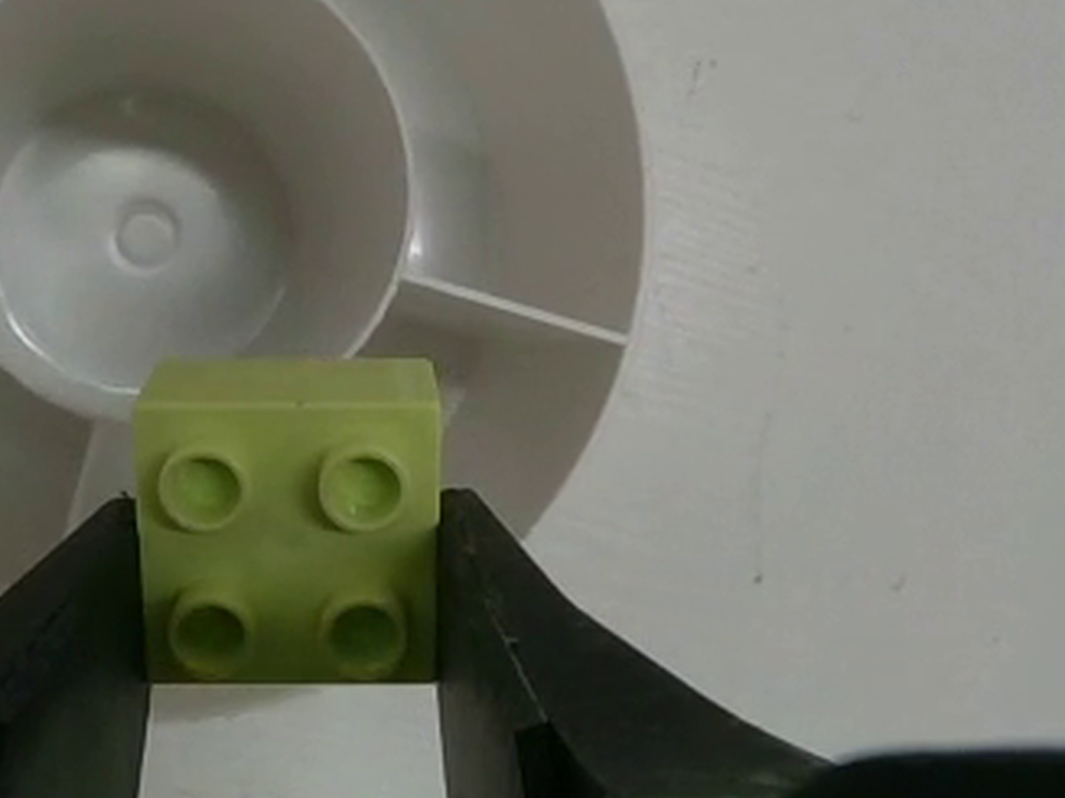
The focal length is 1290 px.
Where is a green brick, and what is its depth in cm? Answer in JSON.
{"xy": [288, 470], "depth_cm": 12.8}
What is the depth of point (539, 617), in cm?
10.3
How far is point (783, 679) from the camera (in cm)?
30.7
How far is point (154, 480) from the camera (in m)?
0.13
